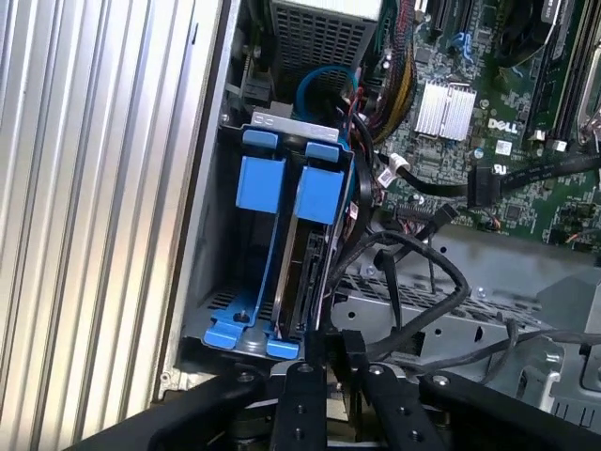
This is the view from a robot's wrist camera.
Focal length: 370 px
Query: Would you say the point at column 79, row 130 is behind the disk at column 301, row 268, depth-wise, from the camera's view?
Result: Yes
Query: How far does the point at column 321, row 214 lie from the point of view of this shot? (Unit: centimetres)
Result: Approximately 18.8 centimetres
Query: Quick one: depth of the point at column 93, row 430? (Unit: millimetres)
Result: Approximately 356 millimetres
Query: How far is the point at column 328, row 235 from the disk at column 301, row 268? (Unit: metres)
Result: Approximately 0.022 metres
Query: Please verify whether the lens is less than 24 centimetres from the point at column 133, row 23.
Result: No
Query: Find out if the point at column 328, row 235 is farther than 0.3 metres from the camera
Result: No
